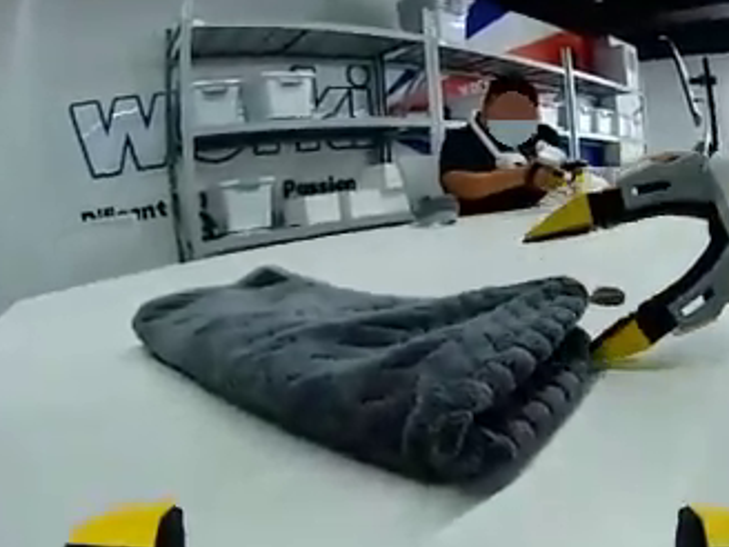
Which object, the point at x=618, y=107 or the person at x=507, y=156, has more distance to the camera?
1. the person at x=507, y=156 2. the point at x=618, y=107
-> 2. the point at x=618, y=107
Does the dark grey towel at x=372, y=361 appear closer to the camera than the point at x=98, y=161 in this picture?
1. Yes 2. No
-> 1. Yes
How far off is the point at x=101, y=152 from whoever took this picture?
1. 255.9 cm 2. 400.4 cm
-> 1. 255.9 cm
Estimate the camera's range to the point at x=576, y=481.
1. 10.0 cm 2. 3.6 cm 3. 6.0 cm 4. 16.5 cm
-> 4. 16.5 cm
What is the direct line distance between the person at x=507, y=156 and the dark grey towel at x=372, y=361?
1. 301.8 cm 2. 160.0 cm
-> 2. 160.0 cm
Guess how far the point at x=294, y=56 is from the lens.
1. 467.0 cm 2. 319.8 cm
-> 2. 319.8 cm
